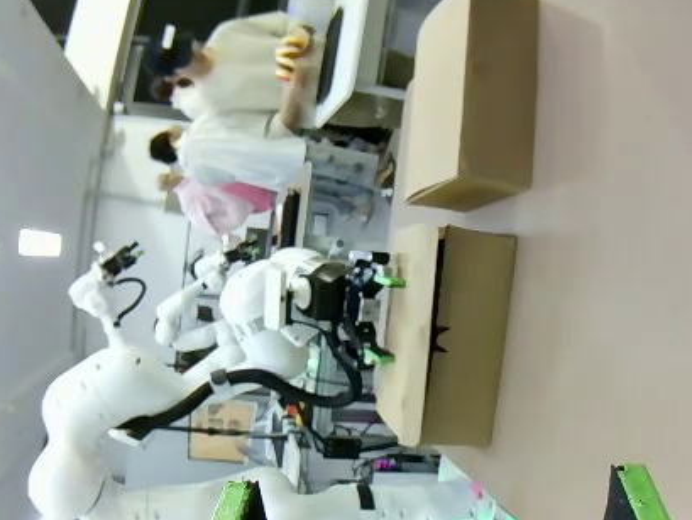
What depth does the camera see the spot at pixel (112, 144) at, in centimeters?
559.1
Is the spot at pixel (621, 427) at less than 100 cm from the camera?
Yep.
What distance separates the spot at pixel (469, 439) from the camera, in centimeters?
65.3
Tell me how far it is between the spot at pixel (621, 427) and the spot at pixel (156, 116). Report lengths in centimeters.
582.4
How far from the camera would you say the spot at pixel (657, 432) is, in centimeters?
40.1
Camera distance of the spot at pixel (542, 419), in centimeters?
56.2
